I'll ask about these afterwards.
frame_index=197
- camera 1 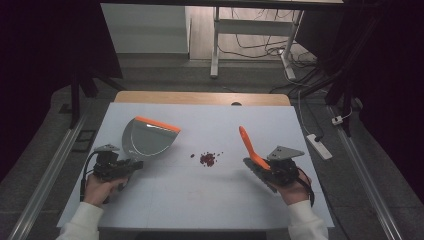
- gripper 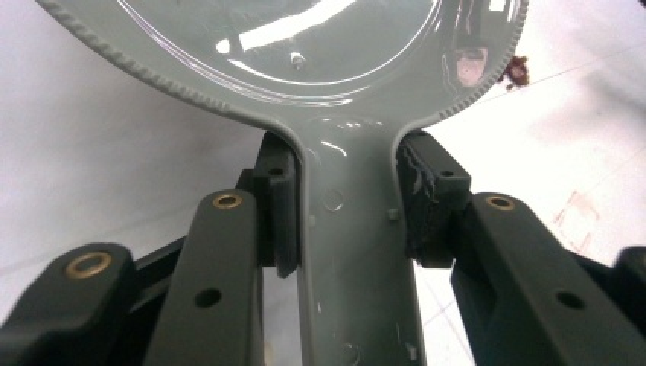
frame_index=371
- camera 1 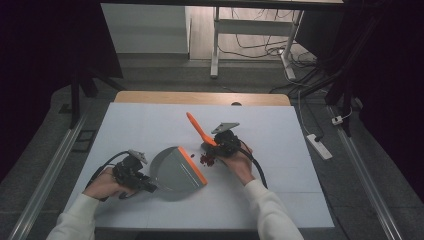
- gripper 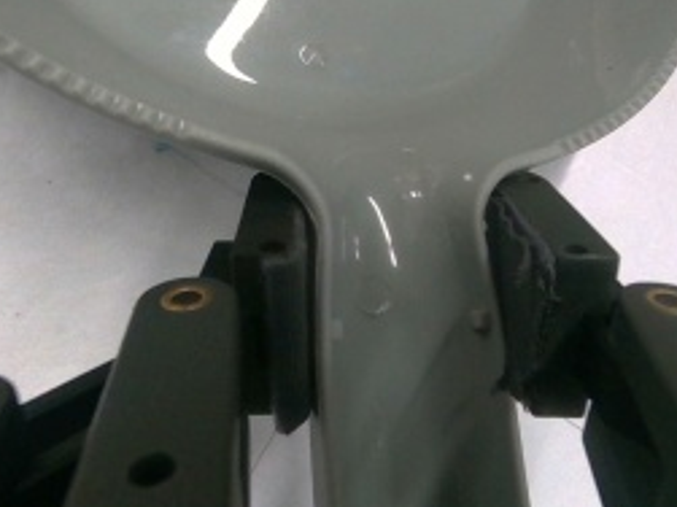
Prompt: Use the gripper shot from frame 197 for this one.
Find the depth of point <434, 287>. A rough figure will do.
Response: Approx. 6 inches.

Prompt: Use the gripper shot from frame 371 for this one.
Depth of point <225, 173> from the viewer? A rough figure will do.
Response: Approx. 5 inches.

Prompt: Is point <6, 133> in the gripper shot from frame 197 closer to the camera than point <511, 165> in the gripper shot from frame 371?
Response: No.

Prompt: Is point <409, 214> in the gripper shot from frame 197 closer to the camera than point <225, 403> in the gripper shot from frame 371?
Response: No.

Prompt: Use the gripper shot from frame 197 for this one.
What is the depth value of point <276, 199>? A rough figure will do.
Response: Approx. 3 inches.

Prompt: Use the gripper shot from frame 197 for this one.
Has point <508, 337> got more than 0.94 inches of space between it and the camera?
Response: Yes.

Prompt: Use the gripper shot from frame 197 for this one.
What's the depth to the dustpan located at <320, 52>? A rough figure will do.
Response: Approx. 5 inches.

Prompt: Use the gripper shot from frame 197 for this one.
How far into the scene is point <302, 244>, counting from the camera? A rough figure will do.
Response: Approx. 3 inches.

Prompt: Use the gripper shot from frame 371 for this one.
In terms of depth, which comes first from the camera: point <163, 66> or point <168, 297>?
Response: Point <168, 297>.

